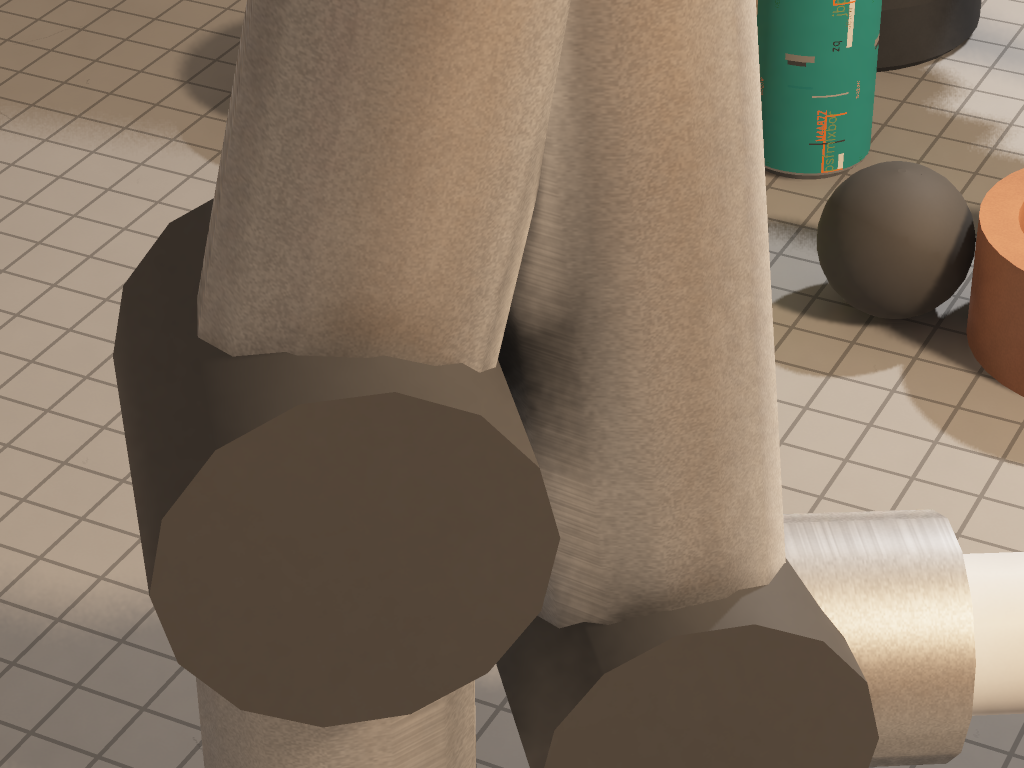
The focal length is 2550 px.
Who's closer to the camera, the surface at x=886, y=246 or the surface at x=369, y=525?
The surface at x=369, y=525.

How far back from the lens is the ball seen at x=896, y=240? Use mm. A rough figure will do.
Around 891 mm.

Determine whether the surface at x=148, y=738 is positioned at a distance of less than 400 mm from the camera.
Nope.

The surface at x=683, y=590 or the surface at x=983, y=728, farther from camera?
The surface at x=983, y=728.

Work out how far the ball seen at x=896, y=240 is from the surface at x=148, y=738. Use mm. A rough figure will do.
Around 323 mm.

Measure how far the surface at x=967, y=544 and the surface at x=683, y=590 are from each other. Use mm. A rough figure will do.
Around 265 mm.

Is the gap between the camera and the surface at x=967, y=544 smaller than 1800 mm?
Yep.

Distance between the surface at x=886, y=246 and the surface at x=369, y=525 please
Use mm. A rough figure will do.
Around 432 mm.

